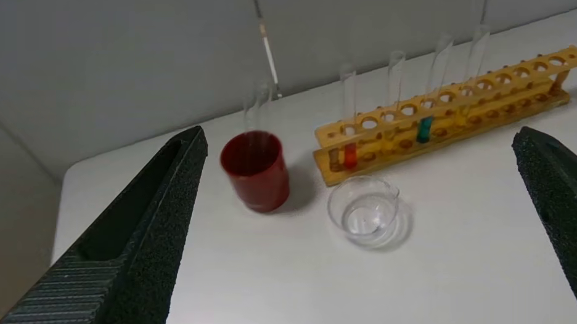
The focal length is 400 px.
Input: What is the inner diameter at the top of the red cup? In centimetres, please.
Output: 6.8 centimetres
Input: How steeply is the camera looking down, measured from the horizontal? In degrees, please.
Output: 50 deg
